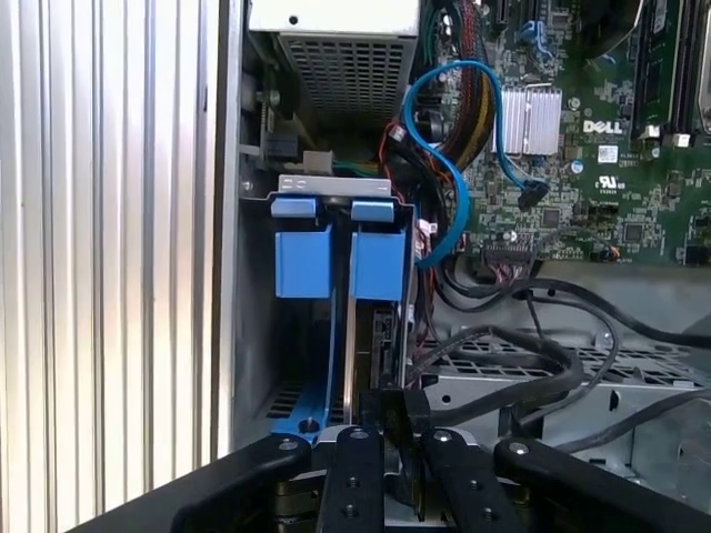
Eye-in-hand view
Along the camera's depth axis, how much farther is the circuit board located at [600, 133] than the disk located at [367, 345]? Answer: 4.5 inches
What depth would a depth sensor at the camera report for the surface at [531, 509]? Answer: 3.8 inches
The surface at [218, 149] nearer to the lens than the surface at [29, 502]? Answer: yes
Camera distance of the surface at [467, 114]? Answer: 9.4 inches
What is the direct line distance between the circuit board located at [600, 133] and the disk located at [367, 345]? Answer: 9.2 inches
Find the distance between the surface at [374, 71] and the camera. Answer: 7.6 inches
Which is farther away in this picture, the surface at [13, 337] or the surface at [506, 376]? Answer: the surface at [13, 337]
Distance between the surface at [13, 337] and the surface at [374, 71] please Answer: 13.8 inches
